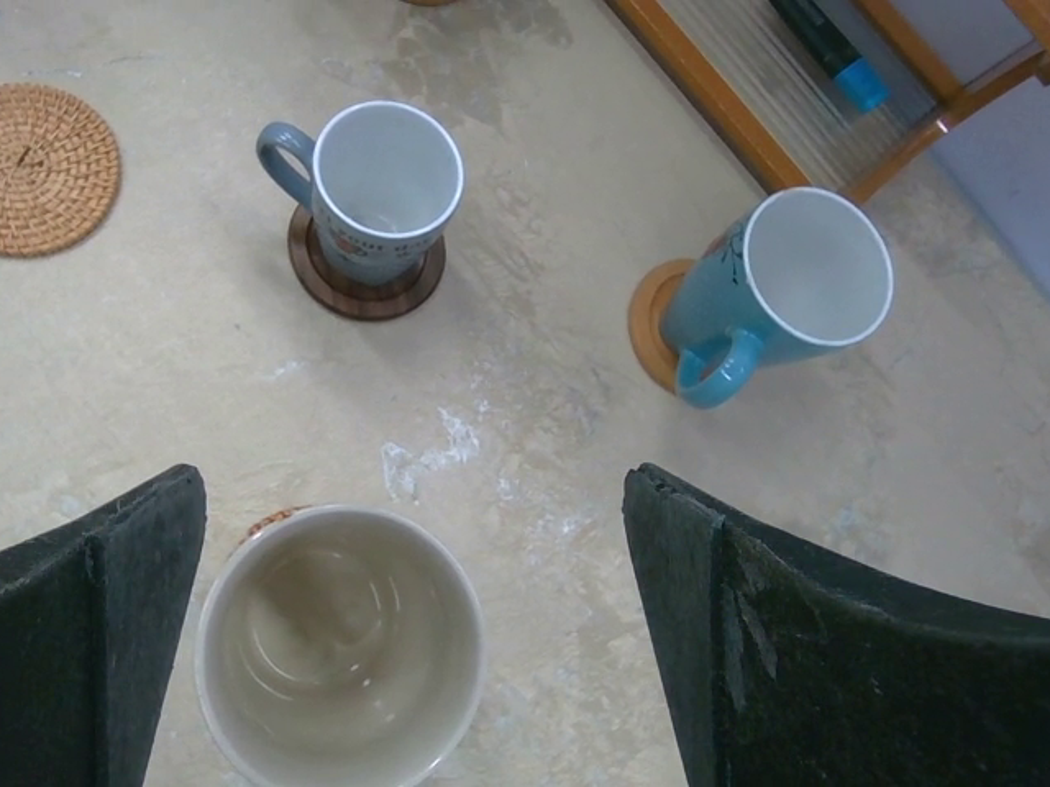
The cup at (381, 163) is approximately 7.3 cm in width.
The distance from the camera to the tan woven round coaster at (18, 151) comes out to 37.3 cm.
